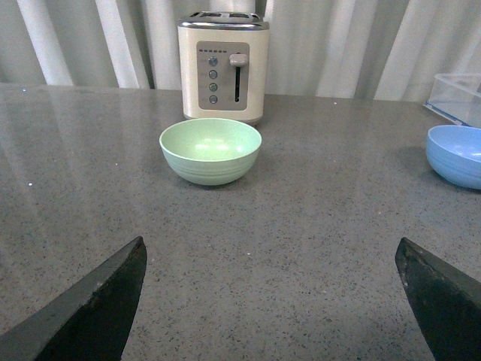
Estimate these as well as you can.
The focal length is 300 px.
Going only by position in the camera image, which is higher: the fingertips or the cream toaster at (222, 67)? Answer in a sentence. The cream toaster at (222, 67) is higher in the camera image.
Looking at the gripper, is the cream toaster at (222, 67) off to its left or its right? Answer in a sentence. For alignment with the cream toaster at (222, 67), the direction of travel is left.
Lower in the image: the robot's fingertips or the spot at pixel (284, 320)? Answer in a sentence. In the image, the spot at pixel (284, 320) appears lower than the robot's fingertips.
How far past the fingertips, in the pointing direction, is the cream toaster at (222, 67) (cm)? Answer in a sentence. The forward offset of the cream toaster at (222, 67) from the gripper's fingertips along the approach axis is 44.5 centimetres.
